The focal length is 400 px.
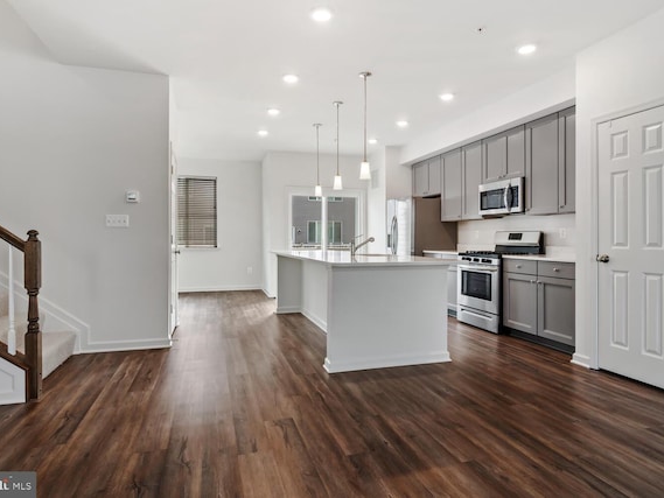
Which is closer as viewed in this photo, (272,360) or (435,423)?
(435,423)

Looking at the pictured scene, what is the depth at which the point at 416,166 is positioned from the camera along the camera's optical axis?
6.60 metres

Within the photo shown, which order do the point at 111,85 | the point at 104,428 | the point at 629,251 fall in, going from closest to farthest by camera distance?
the point at 104,428 < the point at 629,251 < the point at 111,85

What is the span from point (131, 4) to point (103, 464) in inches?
108

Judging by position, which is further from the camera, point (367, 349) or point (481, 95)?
point (481, 95)

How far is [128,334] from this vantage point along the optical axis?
3.74 m

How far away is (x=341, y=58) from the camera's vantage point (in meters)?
3.49

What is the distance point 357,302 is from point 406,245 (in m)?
3.02

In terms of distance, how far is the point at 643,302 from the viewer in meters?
2.86

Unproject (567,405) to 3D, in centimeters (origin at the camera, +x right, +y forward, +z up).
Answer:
(145, 250, -96)

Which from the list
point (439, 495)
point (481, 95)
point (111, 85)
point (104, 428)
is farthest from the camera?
point (481, 95)

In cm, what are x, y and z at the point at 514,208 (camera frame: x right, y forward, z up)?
(200, 445, 45)

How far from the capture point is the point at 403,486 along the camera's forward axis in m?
1.68

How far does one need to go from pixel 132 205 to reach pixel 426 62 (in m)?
2.96

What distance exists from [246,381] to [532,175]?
3.48m

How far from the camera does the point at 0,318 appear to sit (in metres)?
3.22

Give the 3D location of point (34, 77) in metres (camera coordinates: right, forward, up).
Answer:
(-2.59, 3.50, 1.49)

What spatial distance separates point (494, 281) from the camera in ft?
14.4

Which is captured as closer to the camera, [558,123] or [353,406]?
[353,406]

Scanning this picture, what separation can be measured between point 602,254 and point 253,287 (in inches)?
238

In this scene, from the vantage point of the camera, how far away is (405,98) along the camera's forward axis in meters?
4.49

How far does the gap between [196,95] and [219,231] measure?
12.3 ft

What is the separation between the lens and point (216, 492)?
1.64m
